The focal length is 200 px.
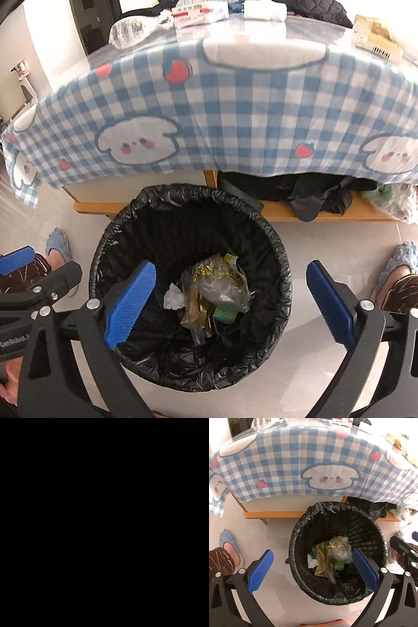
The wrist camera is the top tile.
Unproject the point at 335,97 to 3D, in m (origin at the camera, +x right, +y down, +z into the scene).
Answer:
(0.112, -0.103, 0.132)

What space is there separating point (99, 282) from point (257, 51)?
33.5 cm

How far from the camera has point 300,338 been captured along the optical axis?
13.87 inches

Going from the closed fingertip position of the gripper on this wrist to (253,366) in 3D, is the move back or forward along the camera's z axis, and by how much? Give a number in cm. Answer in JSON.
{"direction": "forward", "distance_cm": 3.1}

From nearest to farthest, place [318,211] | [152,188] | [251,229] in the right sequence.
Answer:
[251,229] < [152,188] < [318,211]

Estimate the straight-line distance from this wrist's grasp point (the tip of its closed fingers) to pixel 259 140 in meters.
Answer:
0.133

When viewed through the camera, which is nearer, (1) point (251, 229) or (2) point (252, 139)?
(2) point (252, 139)

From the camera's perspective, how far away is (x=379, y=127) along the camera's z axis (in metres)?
0.139

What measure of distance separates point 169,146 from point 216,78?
0.333 ft

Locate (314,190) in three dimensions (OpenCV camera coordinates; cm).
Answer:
(19.0, -3.3, 31.9)

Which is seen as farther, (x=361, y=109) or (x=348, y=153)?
(x=348, y=153)

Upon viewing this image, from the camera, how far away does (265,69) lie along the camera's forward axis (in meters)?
0.127

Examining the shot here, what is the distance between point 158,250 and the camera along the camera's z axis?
37.0 centimetres

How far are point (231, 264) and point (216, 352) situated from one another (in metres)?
0.178

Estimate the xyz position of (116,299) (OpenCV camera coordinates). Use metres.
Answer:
(-0.043, 0.040, 0.076)

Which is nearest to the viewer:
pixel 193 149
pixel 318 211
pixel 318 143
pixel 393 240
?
pixel 318 143

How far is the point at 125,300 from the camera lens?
0.079 m

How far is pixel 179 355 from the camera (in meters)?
0.211

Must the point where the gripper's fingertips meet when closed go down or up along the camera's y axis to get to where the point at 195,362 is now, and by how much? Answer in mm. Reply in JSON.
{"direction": "down", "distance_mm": 161}

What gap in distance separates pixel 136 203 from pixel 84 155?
11.2cm

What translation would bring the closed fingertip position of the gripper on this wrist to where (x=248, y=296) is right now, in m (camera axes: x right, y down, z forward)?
(0.054, 0.128, 0.213)

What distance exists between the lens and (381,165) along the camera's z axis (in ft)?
0.600

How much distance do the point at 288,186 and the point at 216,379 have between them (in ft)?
1.075

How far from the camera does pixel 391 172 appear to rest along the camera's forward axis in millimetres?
186

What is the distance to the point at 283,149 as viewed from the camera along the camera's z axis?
0.200 m

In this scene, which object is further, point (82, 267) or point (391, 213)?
point (82, 267)

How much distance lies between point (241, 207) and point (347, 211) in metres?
0.240
